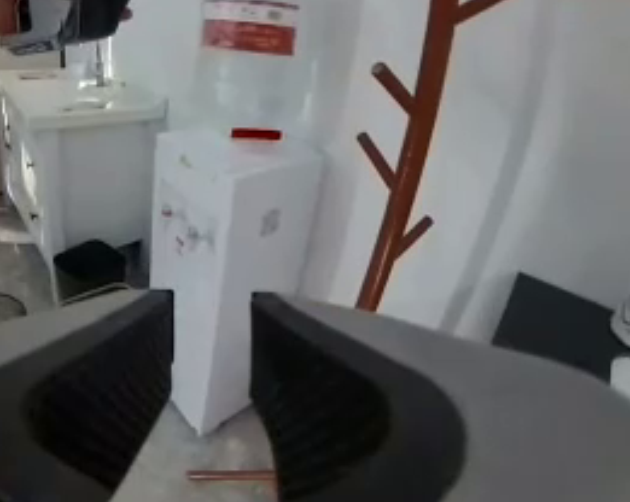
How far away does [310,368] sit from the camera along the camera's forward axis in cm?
9.7

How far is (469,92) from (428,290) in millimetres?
413

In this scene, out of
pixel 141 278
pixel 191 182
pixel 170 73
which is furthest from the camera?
pixel 141 278

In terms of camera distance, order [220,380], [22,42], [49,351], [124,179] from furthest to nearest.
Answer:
[124,179] → [220,380] → [22,42] → [49,351]

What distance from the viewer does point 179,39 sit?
39.43 inches

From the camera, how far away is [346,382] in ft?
0.285

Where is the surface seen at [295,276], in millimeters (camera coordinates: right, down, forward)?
(-49, 67, 1003)

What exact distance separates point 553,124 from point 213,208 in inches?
24.88

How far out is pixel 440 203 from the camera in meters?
0.743

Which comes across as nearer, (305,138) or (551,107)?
(551,107)

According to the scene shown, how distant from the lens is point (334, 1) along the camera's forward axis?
2.194 feet

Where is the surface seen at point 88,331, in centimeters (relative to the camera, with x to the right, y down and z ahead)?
(-5.0, 2.2, 7.7)

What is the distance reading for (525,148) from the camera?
61.2 centimetres

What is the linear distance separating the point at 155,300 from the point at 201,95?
71.3 centimetres

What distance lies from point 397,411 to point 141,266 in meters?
1.630

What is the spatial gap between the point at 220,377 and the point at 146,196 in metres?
0.772

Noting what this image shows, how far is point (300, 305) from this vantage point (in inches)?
4.43

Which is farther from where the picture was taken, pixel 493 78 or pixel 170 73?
pixel 170 73

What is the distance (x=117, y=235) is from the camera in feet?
4.364

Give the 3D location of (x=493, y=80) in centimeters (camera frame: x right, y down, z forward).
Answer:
(32.9, -27.1, 59.2)

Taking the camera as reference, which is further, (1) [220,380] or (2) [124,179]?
(2) [124,179]

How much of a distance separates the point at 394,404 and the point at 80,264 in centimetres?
141.1

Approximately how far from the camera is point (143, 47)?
1137 mm
